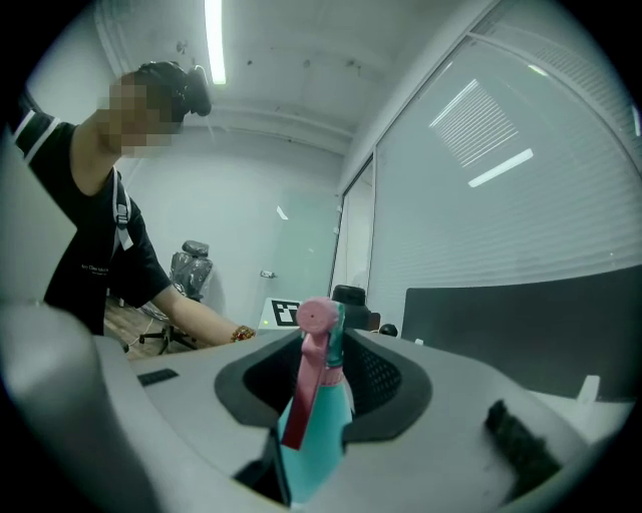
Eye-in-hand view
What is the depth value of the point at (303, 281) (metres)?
Maybe 1.854m.
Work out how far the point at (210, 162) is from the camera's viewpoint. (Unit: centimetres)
Estimated at 181.8cm.
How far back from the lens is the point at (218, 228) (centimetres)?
173.4cm, roughly.
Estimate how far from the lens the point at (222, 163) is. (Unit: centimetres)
Roughly 186.2cm.
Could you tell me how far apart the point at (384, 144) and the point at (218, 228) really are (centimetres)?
I get 210.7cm.
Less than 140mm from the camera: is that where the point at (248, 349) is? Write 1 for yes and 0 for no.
1
